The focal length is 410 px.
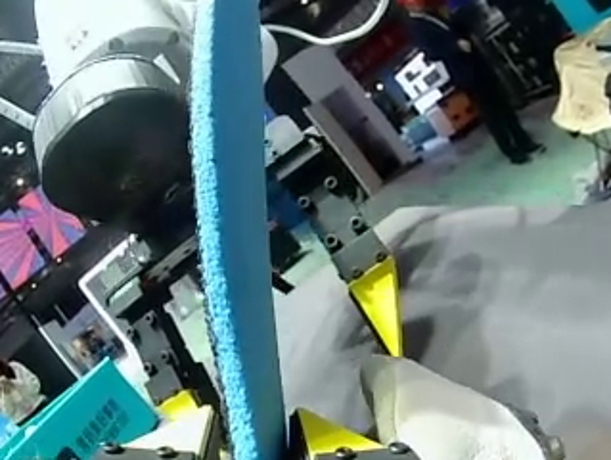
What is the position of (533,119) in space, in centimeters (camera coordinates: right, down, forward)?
(235.9, -116.8, 361.3)

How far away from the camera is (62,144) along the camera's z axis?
0.414ft

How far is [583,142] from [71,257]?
7234 millimetres

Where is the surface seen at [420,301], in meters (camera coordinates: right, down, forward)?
(0.121, 0.073, 0.409)

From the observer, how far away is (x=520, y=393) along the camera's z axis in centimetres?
20.0

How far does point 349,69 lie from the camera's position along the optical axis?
19.672 ft

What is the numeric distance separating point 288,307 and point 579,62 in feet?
6.434

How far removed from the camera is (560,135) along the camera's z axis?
279.0 cm

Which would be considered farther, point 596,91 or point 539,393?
point 596,91

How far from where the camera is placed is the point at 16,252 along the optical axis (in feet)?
18.756

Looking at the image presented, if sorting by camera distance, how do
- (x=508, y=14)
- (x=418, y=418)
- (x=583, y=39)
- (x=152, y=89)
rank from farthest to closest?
1. (x=508, y=14)
2. (x=583, y=39)
3. (x=152, y=89)
4. (x=418, y=418)

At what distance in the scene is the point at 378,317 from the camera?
0.486 ft

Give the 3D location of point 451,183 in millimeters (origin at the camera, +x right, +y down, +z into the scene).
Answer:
(1455, -483, 3865)

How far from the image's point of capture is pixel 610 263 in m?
0.229

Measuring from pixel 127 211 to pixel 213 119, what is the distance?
0.117 metres

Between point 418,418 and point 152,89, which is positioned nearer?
point 418,418

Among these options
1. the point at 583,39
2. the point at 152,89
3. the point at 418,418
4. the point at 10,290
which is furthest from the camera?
the point at 10,290

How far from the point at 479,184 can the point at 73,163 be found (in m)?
3.508

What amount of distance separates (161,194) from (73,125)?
0.060 meters

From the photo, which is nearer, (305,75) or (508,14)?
(508,14)

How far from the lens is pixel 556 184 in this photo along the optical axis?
2.186 metres

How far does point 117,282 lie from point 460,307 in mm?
279

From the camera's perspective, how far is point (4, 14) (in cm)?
330.8
